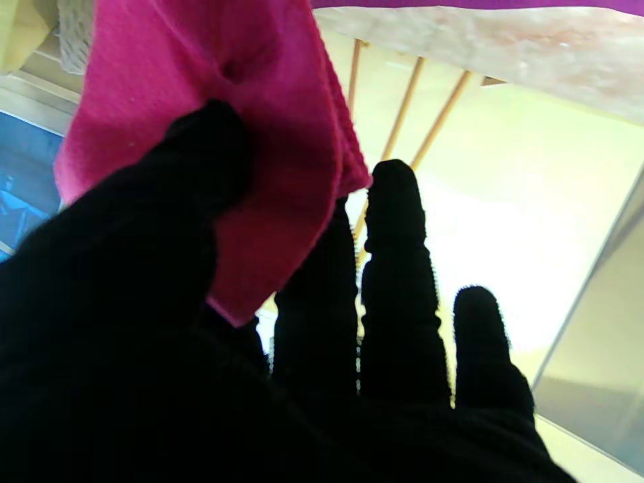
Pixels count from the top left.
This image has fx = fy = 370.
Question: Does the surface at (551,117) lie farther from the camera than the surface at (276,244)? Return a boolean.
Answer: True

Question: Estimate the true distance between the surface at (396,80) and the surface at (623,56).
Answer: 27.0 centimeters.

Question: what is distance of the surface at (208,103) to the camera
Answer: 10.1 centimeters.

